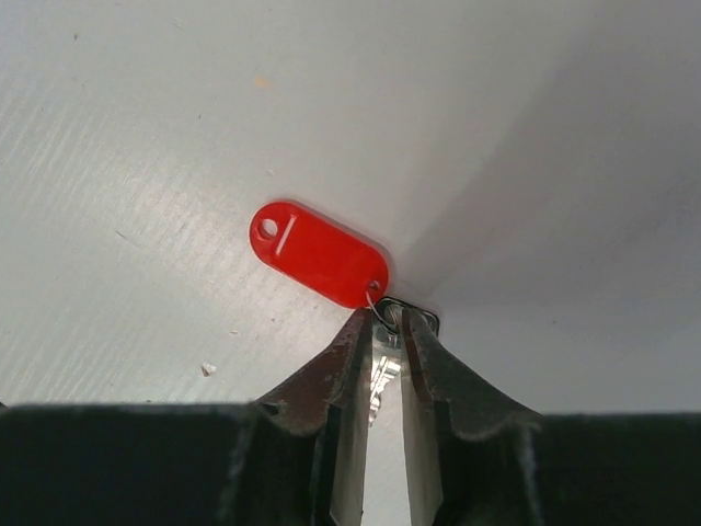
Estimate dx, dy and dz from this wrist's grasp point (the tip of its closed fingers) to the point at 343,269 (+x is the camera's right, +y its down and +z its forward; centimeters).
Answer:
(-1.3, -1.5, 0.5)

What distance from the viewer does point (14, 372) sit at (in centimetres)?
19.1

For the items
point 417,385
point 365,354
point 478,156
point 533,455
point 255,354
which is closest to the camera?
point 533,455

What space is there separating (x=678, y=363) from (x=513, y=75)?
0.10m

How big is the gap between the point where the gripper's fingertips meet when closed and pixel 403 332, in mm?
8

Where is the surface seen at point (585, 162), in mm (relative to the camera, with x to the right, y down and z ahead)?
(70, -30, 134)

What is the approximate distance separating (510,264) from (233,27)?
112mm

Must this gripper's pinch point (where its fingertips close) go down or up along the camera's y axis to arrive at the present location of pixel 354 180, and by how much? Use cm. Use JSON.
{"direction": "up", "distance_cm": 4.3}

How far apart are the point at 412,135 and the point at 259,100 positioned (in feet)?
0.16

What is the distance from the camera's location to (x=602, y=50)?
12.7 cm

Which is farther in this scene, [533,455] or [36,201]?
[36,201]

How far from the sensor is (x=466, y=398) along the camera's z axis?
80 mm

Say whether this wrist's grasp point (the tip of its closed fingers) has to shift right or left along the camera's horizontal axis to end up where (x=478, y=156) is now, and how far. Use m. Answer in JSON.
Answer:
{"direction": "right", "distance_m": 0.028}

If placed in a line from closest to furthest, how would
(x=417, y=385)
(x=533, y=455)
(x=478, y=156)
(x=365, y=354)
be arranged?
1. (x=533, y=455)
2. (x=417, y=385)
3. (x=365, y=354)
4. (x=478, y=156)

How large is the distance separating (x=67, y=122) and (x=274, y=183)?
0.07 m

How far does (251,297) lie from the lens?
16.5 centimetres

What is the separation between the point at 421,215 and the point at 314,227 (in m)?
0.03

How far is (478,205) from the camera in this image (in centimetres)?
14.3

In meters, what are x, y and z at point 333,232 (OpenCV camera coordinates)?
(-0.005, -0.010, 0.152)

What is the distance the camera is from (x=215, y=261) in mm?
165

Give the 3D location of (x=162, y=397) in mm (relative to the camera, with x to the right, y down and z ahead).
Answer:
(-69, 50, 181)

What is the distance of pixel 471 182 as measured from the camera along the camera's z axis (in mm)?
142

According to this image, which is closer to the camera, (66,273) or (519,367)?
(519,367)

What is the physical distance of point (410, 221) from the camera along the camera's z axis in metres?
0.15

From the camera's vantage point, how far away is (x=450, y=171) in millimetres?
143

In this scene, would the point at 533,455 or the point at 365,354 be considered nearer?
the point at 533,455

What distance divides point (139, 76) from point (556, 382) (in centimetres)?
16.8
